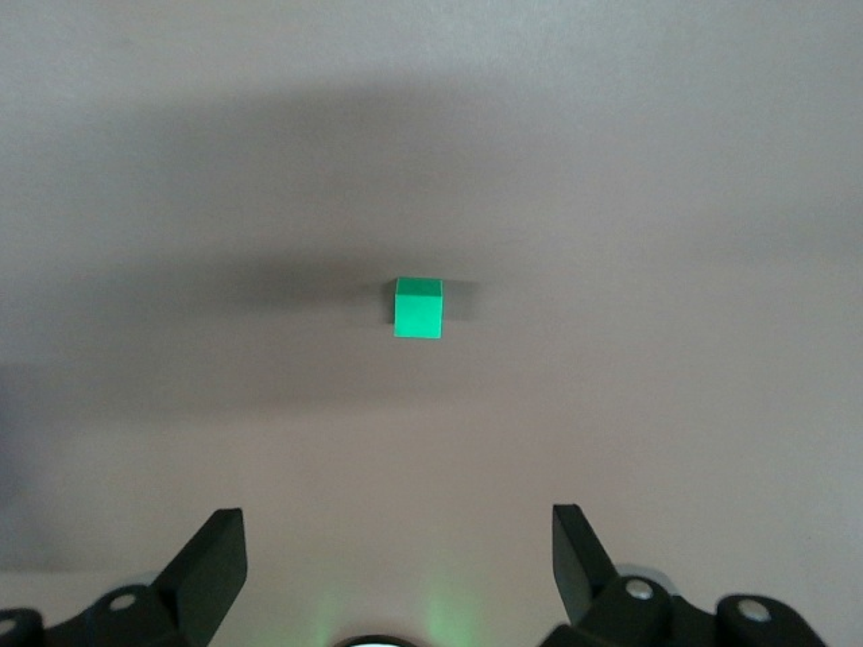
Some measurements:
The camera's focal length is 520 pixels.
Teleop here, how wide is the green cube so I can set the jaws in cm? ~3.5 cm
